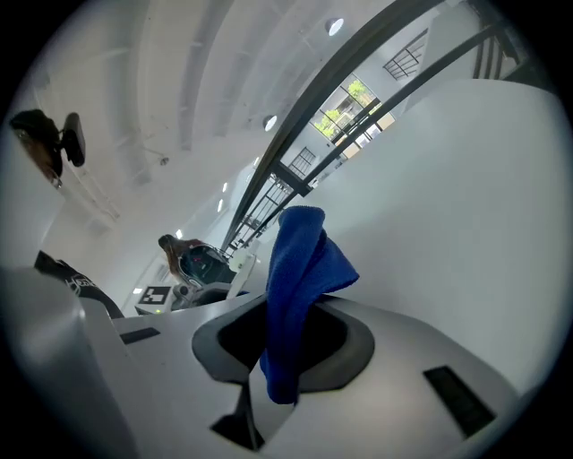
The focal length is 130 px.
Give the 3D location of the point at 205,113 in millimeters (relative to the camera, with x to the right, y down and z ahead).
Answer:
(-2007, -2823, 2463)

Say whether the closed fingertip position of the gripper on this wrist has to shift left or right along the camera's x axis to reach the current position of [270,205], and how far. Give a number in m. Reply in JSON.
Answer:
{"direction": "left", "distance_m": 0.536}

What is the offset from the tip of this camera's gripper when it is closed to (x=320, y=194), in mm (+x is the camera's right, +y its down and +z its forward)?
(120, -164, 328)

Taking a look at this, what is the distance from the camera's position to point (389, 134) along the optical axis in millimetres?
262

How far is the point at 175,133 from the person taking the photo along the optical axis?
218.4cm

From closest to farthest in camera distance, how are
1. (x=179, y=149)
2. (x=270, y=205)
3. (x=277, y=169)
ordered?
1. (x=277, y=169)
2. (x=179, y=149)
3. (x=270, y=205)

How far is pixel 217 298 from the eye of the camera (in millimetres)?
225

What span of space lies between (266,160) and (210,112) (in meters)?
3.721

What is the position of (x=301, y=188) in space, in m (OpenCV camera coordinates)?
(0.074, -0.199, 0.676)

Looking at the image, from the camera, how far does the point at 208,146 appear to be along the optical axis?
327.2cm

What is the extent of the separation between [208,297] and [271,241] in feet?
1.259

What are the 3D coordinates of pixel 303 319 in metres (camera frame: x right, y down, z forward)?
(0.011, 0.061, 0.080)

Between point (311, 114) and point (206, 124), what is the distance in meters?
3.888

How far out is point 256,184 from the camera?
2.472ft

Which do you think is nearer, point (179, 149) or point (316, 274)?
point (316, 274)

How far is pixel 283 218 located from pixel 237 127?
4972 millimetres

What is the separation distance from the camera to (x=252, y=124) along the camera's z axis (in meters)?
3.871

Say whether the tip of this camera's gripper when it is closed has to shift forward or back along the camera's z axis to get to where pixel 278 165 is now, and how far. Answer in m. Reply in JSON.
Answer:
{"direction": "forward", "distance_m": 0.531}

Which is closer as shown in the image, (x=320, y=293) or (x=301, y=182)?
(x=320, y=293)

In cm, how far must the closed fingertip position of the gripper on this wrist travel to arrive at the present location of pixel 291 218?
6.1

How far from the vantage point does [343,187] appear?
0.323 meters

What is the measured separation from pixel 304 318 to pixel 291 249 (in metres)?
0.048

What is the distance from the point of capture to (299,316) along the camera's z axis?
0.264ft

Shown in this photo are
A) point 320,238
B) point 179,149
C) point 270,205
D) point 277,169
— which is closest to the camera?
point 320,238

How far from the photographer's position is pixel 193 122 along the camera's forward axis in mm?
2394
